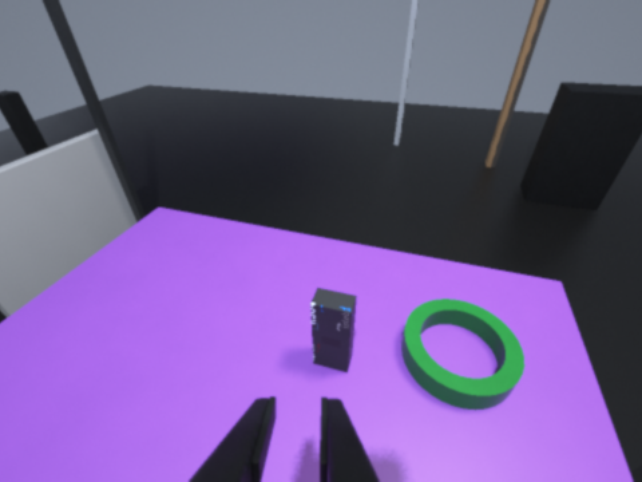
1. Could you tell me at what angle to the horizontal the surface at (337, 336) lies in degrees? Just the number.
90
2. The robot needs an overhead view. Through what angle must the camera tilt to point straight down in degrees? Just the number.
53
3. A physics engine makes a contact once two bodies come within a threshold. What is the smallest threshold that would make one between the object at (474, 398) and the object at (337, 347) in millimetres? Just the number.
50
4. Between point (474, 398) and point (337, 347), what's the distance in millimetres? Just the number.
119
